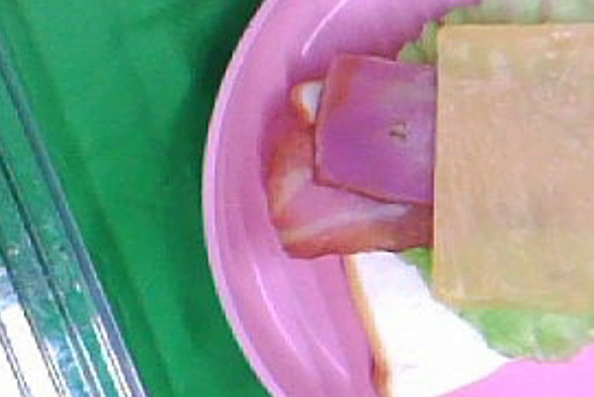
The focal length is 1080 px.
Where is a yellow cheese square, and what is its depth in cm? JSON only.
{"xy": [573, 123], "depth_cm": 33.2}
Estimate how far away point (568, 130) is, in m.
0.332
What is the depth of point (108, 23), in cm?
36.4
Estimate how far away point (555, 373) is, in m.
0.362
